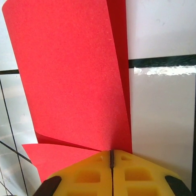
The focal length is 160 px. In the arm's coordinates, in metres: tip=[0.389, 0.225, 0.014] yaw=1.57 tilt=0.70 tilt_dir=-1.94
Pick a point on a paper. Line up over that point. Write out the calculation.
Paper: at (68, 78)
Where the gripper would land: (115, 157)
Error right in the picture ~ -0.031 m
Error up in the picture ~ 0.046 m
Picture right, in the arm's axes = (cos(yaw), sin(yaw)) = (cos(1.57), sin(1.57)) = (0.001, 1.000)
Picture up, in the arm's axes = (-sin(yaw), cos(yaw)) = (-1.000, 0.001)
Move = error right * picture right + error up * picture up = -0.031 * (0.001, 1.000) + 0.046 * (-1.000, 0.001) = (-0.046, -0.031) m
Goal = tip + move = (0.389, 0.225) + (-0.046, -0.031) = (0.343, 0.194) m
Distance to move = sqrt((-0.046)**2 + (-0.031)**2) = 0.055 m
Lined up before moving (within 0.02 m)? 0.055 >= 0.02, so no
